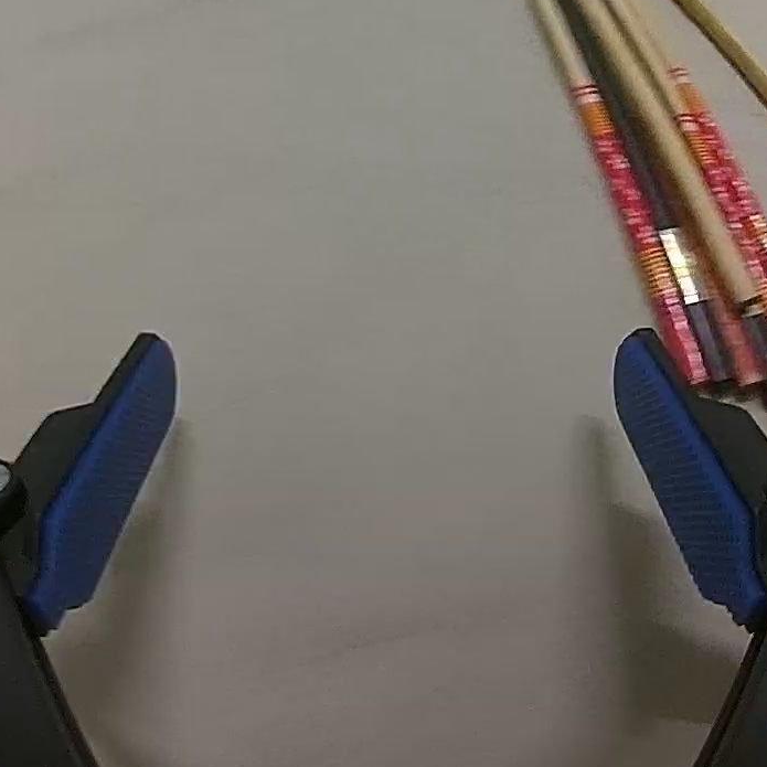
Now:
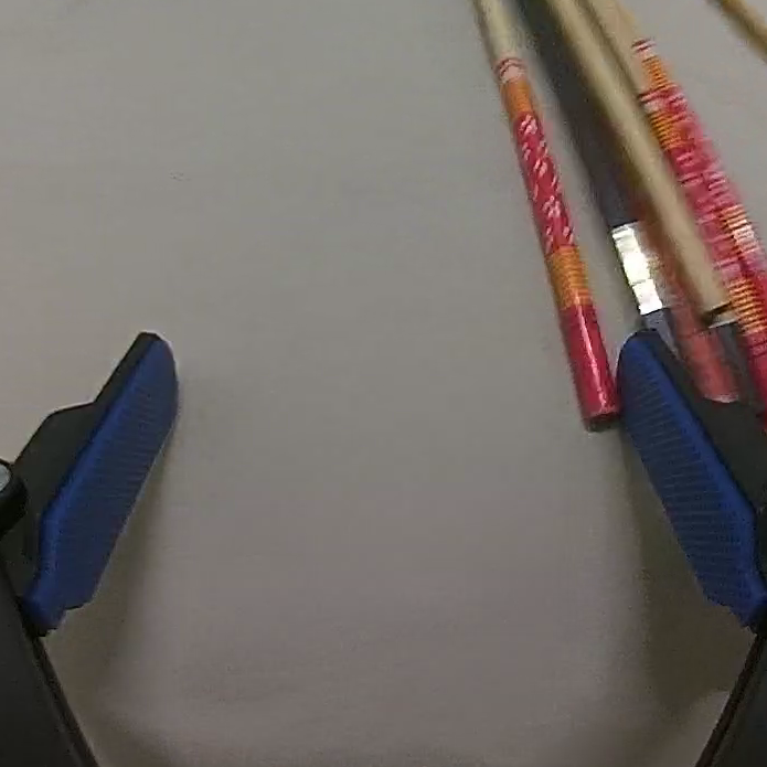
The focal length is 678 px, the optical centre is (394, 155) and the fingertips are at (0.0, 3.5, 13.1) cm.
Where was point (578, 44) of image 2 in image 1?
[622, 69]
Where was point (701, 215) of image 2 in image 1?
[731, 222]
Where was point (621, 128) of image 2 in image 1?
[662, 144]
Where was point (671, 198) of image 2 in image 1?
[707, 206]
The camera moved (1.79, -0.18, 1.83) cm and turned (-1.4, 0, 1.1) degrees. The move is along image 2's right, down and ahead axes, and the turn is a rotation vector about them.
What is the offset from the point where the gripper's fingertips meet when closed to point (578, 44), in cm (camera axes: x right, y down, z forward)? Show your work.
Same point in image 1: (622, 69)
Lens distortion: too large to triangulate
Depth by eye ≈ 16.5 cm
Right of the camera ≈ 4.7 cm
Down from the camera ≈ -2.8 cm
Offset = (right, down, depth) − fingertips = (4.7, -2.8, 16.5) − (0.0, 3.5, 13.1) = (4.7, -6.3, 3.4) cm
Would closing now pinch that exact spot? no
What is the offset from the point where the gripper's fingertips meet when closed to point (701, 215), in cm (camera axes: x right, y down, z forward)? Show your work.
Same point in image 1: (731, 222)
Lens distortion: too large to triangulate
Depth by eye ≈ 13.6 cm
Right of the camera ≈ 6.7 cm
Down from the camera ≈ 1.3 cm
Offset = (right, down, depth) − fingertips = (6.7, 1.3, 13.6) − (0.0, 3.5, 13.1) = (6.7, -2.2, 0.5) cm
Would closing now pinch that exact spot? no
